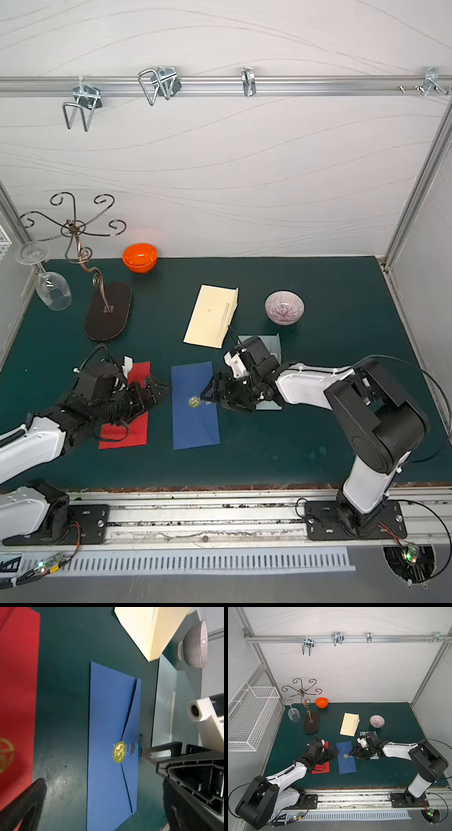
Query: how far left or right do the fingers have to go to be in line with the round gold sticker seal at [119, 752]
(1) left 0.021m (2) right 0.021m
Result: (2) right 0.021m
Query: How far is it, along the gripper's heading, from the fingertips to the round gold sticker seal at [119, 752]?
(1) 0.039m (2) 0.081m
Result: (2) 0.081m
